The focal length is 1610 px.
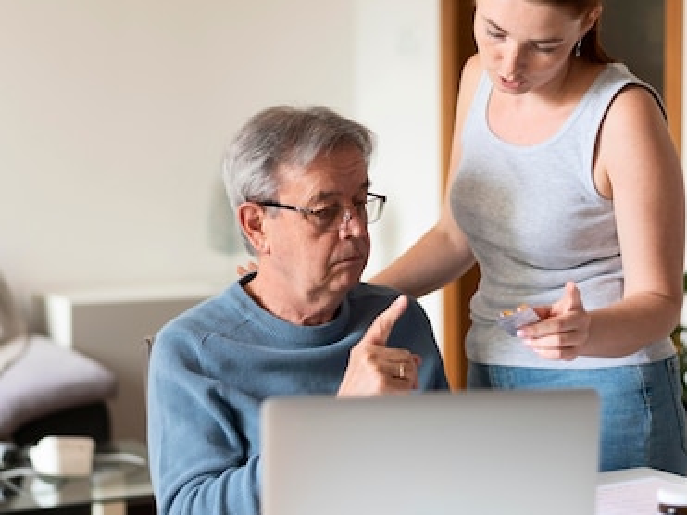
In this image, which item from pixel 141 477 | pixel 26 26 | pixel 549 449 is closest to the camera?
pixel 549 449

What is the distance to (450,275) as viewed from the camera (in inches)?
98.2

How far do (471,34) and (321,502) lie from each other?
12.6ft

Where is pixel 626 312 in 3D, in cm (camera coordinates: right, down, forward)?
(36, 7, 206)

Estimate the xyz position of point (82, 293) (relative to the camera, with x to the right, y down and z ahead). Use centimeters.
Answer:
(-83, 12, 514)

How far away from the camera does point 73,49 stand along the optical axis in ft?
17.2

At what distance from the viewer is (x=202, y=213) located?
5.47 m

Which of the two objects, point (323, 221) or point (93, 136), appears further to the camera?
point (93, 136)

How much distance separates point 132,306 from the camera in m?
4.91

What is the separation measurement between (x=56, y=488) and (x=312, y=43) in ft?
8.01

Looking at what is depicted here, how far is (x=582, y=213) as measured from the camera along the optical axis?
88.6 inches

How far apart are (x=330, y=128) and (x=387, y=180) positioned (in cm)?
336

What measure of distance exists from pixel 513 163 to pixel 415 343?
0.30 m

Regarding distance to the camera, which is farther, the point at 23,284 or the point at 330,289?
the point at 23,284

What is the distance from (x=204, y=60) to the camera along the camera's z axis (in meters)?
5.46

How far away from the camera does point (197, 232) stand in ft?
17.9

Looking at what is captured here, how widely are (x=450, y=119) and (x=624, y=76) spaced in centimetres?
296

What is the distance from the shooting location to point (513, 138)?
2.33 meters

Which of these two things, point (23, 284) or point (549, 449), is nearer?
point (549, 449)

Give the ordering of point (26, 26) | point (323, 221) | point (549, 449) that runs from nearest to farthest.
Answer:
point (549, 449) → point (323, 221) → point (26, 26)

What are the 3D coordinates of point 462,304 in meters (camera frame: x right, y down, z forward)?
(0.38, 0.15, 5.20)

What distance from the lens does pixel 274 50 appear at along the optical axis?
560 cm

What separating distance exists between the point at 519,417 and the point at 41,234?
3.93 meters
